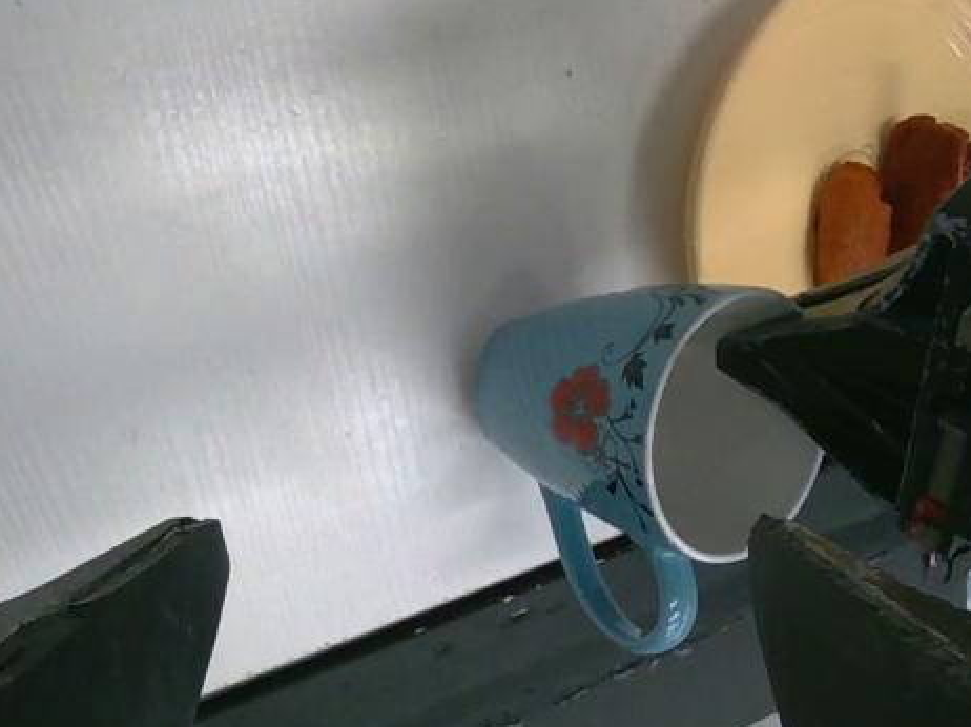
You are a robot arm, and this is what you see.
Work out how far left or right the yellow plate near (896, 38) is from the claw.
right: 6.6 inches

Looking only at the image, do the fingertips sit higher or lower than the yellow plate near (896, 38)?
lower

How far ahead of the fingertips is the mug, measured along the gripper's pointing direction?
2.8 inches

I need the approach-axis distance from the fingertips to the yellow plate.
11.0 inches

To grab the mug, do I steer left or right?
right

